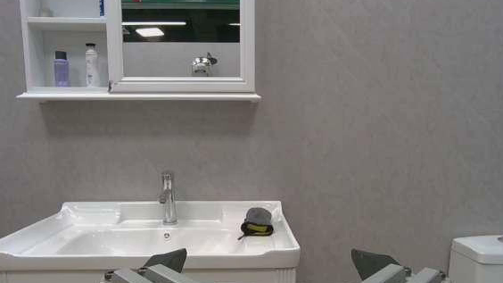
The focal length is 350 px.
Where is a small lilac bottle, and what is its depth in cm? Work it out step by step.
Position in the image: (61, 63)
Endpoints: (60, 51), (62, 86)
Size in the image = sqrt((62 - 60)**2 + (86 - 51)**2) = 35 px
Physical size ~ 11.8 cm
Distance from the camera = focal length * physical size / size in the image = 350 * 11.8 / 35 = 118.0 cm
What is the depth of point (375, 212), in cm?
133.2
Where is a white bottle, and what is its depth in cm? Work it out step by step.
Position in the image: (93, 81)
Endpoints: (90, 43), (93, 86)
Size in the image = sqrt((93 - 90)**2 + (86 - 43)**2) = 43 px
Physical size ~ 14.4 cm
Distance from the camera = focal length * physical size / size in the image = 350 * 14.4 / 43 = 117.2 cm
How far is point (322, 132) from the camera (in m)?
1.287
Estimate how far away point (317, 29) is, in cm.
123.4
